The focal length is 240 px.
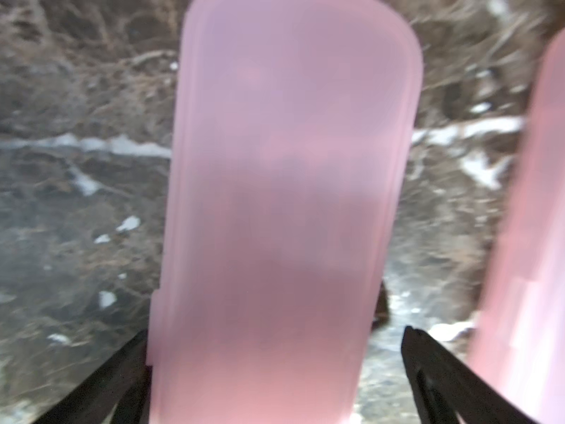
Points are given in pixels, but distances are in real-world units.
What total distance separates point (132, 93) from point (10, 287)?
0.084 metres

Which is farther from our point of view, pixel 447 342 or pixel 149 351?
pixel 447 342

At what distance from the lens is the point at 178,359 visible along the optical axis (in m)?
0.097

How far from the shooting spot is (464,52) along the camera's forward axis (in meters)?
0.087

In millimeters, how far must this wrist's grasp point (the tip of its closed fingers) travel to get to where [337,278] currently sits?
31

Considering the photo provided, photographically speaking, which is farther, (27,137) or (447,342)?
(447,342)

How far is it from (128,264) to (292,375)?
0.080 meters

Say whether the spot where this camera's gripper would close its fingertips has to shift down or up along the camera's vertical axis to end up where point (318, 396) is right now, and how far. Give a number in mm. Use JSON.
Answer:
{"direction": "down", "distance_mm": 29}

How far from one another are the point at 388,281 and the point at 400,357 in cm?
3.6

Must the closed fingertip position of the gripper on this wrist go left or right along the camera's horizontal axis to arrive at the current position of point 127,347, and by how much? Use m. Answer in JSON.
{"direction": "left", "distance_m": 0.051}

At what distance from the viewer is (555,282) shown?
103 mm

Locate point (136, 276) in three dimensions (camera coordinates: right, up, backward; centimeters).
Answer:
(-5.7, -2.4, -9.6)

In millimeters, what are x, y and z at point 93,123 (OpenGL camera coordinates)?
(-67, 29, -85)

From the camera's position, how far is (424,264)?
0.101 m

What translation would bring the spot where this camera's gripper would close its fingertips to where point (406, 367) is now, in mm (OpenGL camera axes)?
(50, -13, -4)

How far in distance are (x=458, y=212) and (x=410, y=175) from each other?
0.087 feet

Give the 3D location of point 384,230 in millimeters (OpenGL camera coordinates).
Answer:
(42, -7, -97)

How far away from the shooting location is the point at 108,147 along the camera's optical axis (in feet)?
0.285

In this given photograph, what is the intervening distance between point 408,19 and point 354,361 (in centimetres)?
13.0

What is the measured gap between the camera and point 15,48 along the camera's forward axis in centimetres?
8.0

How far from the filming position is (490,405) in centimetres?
6.3

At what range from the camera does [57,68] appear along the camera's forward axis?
0.081 metres

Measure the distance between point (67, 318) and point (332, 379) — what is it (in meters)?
0.112

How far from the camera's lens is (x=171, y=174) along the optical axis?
0.089 metres
